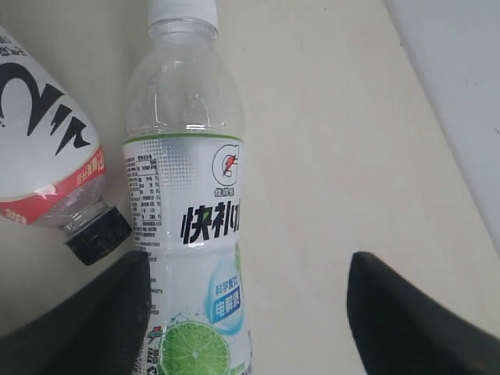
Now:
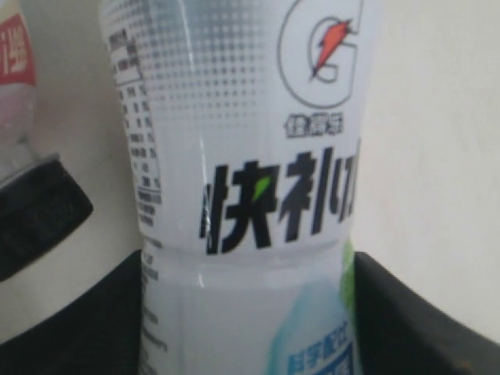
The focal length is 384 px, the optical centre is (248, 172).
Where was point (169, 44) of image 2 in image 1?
[171, 157]
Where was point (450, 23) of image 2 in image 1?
[317, 126]
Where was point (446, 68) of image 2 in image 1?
[317, 149]
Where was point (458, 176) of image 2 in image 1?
[332, 209]
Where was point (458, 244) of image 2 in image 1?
[337, 249]
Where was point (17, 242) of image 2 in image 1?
[102, 244]
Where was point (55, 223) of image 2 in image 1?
[117, 236]
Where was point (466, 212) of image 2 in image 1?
[340, 230]
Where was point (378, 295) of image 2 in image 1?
on the gripper
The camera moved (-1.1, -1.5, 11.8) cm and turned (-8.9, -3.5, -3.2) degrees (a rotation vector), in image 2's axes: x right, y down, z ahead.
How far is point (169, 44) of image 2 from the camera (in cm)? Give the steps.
Same point in image 1: (171, 157)
Lens distortion: small
With the camera's turn undone = (171, 157) rotated by (8.9, 3.5, 3.2) degrees = (197, 93)
Parallax in y = 93 - 44 = 49 px
Pixels from centre = 93 - 172 = -79 px
Depth = (focal length · move down - pixels from centre · move ahead) / parallax = (384 · (-1.5) - (-79) · 11.8) / 49 = (-576 - (-932.2)) / 49 = 356.2 / 49 = 7.3 cm
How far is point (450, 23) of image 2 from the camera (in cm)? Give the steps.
Same point in image 1: (317, 126)
Lens distortion: small
With the camera's turn undone = (317, 126) rotated by (8.9, 3.5, 3.2) degrees = (348, 68)
Parallax in x = 348 - 450 = -102 px
Pixels from centre = 348 - 248 = 100 px
Depth = (focal length · move right - pixels from centre · move ahead) / parallax = (384 · (-1.1) - 100 · 11.8) / (-102) = (-422.4 - 1180) / (-102) = -1602.4 / (-102) = 15.7 cm
